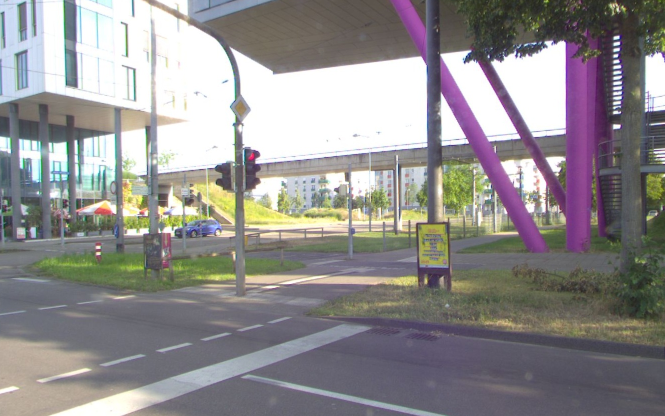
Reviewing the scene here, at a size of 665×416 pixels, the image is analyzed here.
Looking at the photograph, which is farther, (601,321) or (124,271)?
(124,271)

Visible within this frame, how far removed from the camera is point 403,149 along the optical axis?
44.5 m

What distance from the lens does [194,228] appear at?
4107 centimetres

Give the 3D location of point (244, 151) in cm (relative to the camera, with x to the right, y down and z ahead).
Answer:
(-180, -110, 1015)

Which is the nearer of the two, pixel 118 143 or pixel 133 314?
pixel 133 314

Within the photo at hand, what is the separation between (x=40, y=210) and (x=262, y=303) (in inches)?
1515

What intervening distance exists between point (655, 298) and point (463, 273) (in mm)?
6226

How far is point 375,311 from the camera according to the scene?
8308mm

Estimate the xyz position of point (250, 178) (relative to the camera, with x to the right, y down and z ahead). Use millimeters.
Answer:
(-1667, -570, 10121)

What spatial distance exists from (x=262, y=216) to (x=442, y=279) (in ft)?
209

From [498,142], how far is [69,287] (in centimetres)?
3510

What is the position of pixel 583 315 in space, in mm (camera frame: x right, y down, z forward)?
(3856, 1584, 7390)

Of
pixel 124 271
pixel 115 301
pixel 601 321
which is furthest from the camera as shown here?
pixel 124 271

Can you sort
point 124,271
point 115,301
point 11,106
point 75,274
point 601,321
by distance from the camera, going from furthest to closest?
point 11,106 > point 124,271 > point 75,274 > point 115,301 > point 601,321

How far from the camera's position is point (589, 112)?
774 inches

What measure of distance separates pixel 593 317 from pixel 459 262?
9103mm

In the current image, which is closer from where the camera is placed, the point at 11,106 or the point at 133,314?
the point at 133,314

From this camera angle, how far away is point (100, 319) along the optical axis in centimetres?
791

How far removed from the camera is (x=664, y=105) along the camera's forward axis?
83.4ft

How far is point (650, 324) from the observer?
22.1 ft

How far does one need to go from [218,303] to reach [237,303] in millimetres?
365

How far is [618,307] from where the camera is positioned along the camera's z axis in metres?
7.21

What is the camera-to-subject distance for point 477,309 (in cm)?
786
